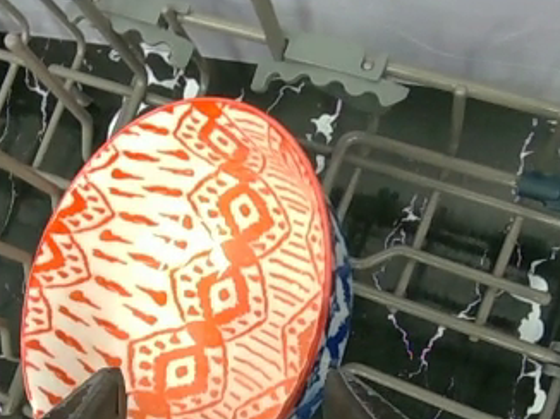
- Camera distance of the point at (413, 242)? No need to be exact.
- About 27 centimetres.
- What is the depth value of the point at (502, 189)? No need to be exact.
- About 27 centimetres.
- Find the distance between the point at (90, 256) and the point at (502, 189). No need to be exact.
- About 16 centimetres.
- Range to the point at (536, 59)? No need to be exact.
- About 25 centimetres.
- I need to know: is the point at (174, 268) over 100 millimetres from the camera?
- Yes.
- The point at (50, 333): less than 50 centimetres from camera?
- Yes.
